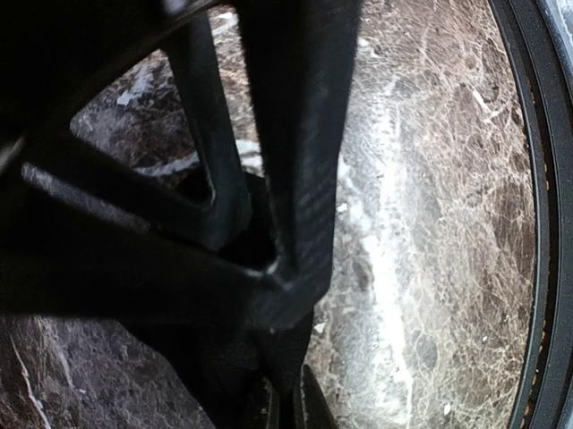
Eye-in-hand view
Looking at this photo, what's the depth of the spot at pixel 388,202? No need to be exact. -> 10 cm or so.
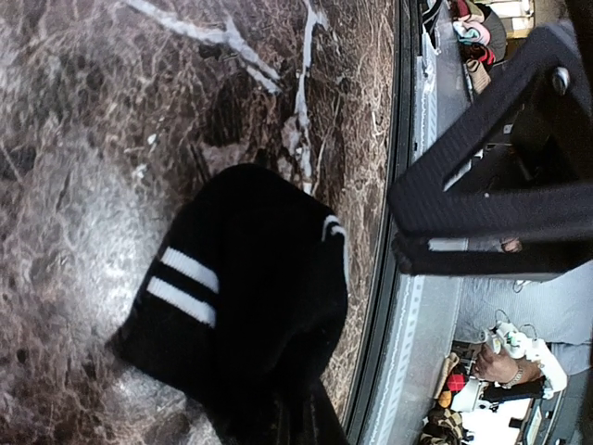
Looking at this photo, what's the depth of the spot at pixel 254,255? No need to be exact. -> 8 cm or so.
